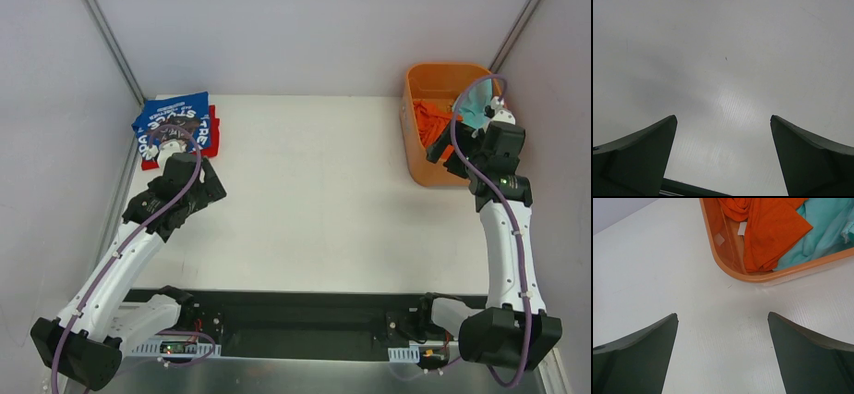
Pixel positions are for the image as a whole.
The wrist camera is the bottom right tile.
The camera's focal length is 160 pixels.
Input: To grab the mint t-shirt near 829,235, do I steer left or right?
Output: right
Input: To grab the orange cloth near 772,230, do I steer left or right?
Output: right
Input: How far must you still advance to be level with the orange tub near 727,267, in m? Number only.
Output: 0.096
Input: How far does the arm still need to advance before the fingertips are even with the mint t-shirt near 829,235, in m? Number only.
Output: 0.140
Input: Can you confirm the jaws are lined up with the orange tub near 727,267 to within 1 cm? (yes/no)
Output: No
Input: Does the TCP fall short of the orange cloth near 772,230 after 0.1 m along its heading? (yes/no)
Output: Yes
